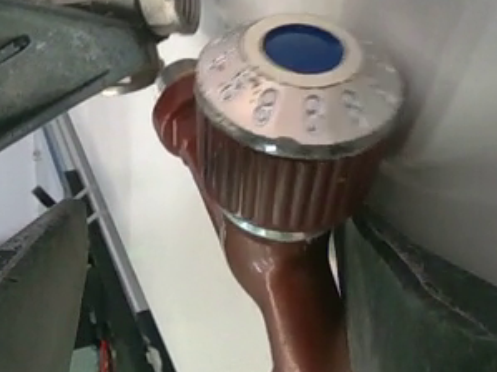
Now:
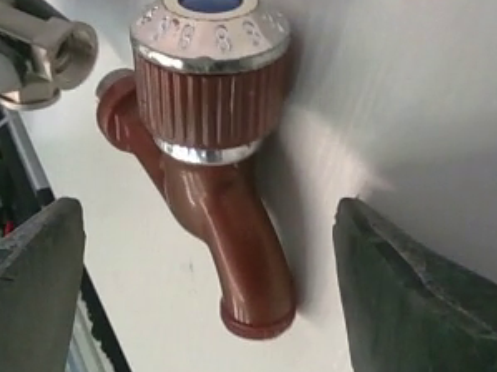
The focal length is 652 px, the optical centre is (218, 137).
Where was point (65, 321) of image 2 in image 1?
on the gripper
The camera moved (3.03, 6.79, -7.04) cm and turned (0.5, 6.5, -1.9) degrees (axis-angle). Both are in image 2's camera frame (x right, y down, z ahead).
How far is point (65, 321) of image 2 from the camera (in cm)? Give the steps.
Match in image 1: it moves with the camera, so can't triangulate
Estimated depth ≈ 13.1 cm
